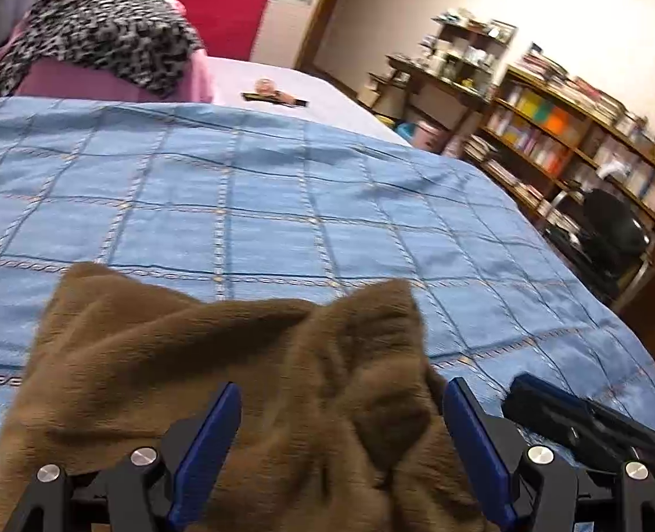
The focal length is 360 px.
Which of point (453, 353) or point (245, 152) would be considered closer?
point (453, 353)

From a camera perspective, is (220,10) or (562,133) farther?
(220,10)

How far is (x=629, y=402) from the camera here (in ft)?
1.203

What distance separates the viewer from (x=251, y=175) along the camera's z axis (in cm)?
53.9

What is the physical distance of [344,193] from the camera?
0.591 m

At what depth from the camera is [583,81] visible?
161.6 cm

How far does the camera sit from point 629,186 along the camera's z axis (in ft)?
4.854

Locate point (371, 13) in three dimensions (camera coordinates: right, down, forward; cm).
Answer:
(55.9, -346.9, 397.1)

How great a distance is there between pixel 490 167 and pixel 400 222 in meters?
2.198

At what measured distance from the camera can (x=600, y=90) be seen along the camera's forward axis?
1.535 meters

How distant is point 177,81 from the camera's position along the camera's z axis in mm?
852

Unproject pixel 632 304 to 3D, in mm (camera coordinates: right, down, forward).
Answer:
(1825, 195, 1557)

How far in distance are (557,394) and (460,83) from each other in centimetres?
324.2

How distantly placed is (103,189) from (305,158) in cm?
35.4

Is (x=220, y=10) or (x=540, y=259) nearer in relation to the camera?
(x=540, y=259)

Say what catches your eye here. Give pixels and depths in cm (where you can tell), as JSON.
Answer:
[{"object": "leopard-print blanket", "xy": [103, 35], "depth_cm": 68.5}, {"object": "blue checked bedspread", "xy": [230, 209], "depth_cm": 44.7}, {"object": "brown fleece pants", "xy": [243, 401]}]

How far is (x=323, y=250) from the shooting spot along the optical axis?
1.457 ft

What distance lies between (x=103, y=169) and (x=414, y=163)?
0.628 m
